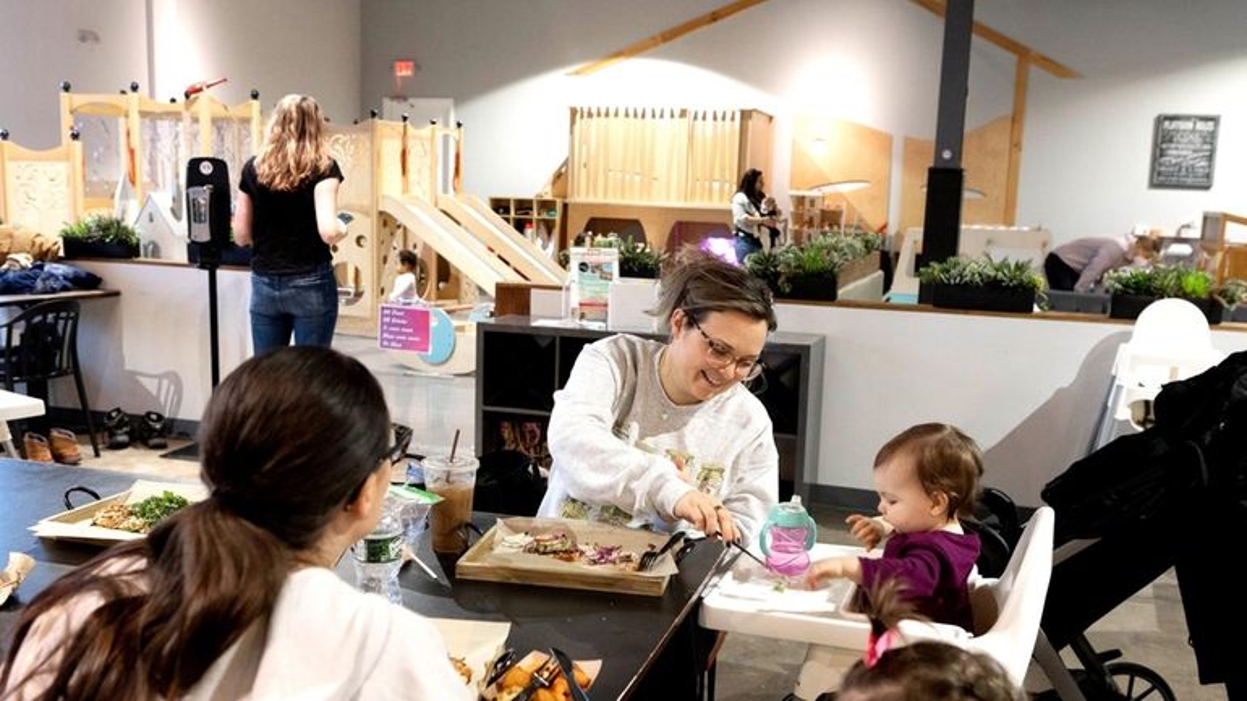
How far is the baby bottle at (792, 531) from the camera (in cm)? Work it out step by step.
Edges: (793, 496), (793, 577)
Actual size ~ 15.0 cm
Size in pixels = 577 - 496 = 81 px
Focal length ~ 1080 px
Depth = focal length * actual size / size in pixels = 1080 * 15.0 / 81 = 200.0 cm
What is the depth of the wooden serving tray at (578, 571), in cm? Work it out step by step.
Edges: (464, 553), (678, 571)
Actual size ~ 34.9 cm
Size in pixels = sqrt((678 - 464)**2 + (571 - 553)**2) = 215 px
Depth = focal length * actual size / size in pixels = 1080 * 34.9 / 215 = 175.3 cm
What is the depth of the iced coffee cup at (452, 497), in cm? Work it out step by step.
Edges: (447, 454), (447, 554)
Actual size ~ 17.6 cm
Size in pixels = 554 - 454 = 100 px
Depth = focal length * actual size / size in pixels = 1080 * 17.6 / 100 = 190.1 cm
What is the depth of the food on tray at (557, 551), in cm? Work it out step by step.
Edges: (497, 538), (639, 558)
Actual size ~ 24.9 cm
Size in pixels = sqrt((639 - 497)**2 + (558 - 538)**2) = 143 px
Depth = focal length * actual size / size in pixels = 1080 * 24.9 / 143 = 188.1 cm
